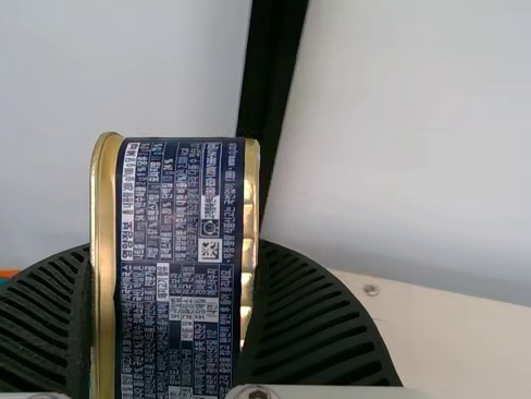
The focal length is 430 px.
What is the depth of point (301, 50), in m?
0.35
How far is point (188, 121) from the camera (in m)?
0.42
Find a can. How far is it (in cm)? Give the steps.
Pixel: (173, 201)
Opposite edges: (92, 279), (252, 281)
Span in pixels = sqrt((252 - 92)^2 + (281 - 279)^2) = 160 px
Real span: about 4.4 cm
Depth = focal length * real span / span in pixels = 430 * 4.4 / 160 = 11.8 cm
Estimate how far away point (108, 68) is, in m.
0.40
